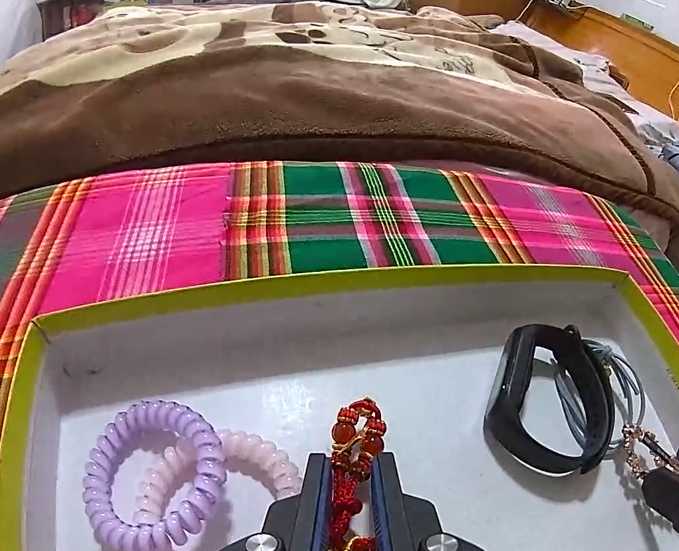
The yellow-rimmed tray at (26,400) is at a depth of 4.0 inches.
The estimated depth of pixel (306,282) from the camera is 5.7 inches.
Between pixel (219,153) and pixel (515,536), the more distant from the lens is pixel (219,153).
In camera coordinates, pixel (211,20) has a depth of 35.2 inches.
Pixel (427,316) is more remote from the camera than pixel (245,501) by 2.2 inches.
